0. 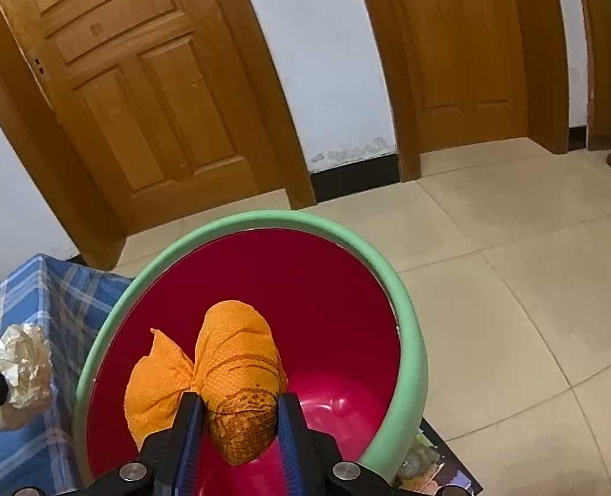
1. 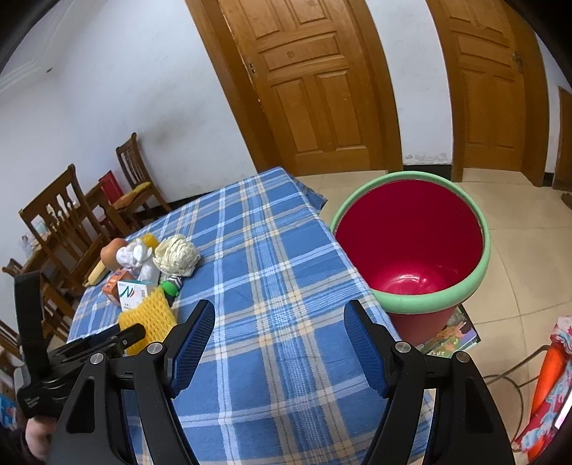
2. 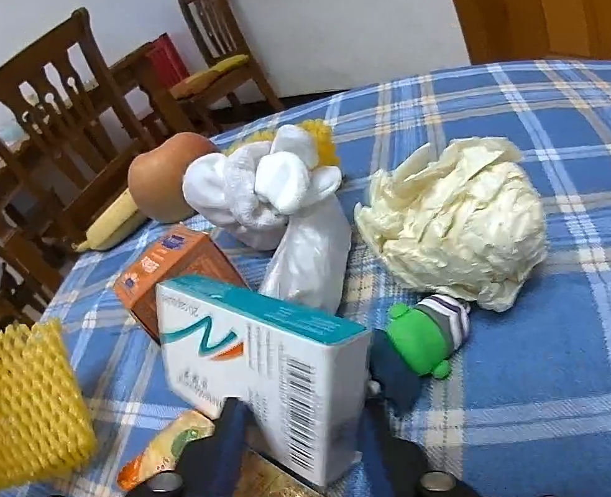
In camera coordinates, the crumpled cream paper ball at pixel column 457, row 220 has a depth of 11 cm.
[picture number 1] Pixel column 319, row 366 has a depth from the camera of 15 cm.
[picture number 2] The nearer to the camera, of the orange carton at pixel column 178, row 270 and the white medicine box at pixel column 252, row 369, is the white medicine box.
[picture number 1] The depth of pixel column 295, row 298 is 21 cm.
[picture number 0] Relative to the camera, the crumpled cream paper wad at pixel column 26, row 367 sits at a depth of 12 cm.
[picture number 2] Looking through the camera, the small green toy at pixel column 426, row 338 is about 11 cm away.
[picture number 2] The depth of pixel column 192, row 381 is 13 cm.
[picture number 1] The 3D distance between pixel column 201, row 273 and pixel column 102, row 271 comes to 31 cm.
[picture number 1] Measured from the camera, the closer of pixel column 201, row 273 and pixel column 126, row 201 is pixel column 201, row 273.
